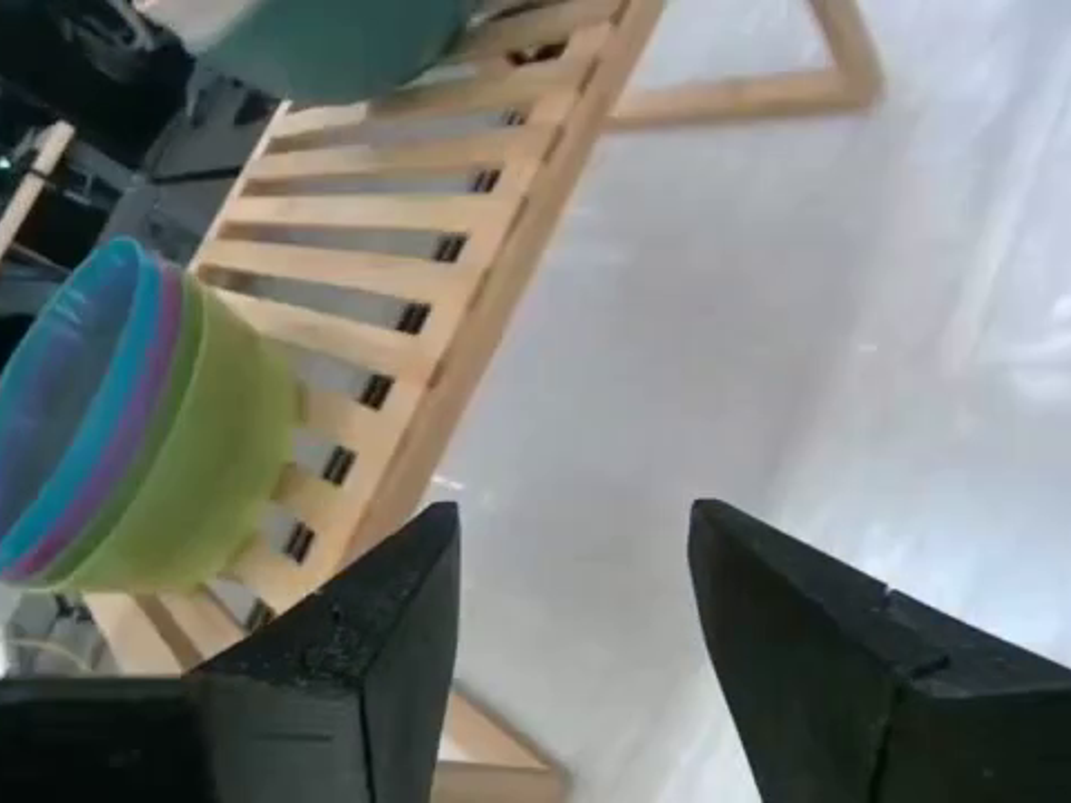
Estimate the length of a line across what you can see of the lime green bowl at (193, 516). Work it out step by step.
Actual span ≈ 9.6 cm
Edge pixels: (142, 589), (265, 341)
Span in pixels = sqrt((265 - 142)^2 + (589 - 341)^2) = 277 px
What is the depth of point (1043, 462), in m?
0.268
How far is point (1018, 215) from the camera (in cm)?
31.4
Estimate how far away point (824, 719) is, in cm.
7.0
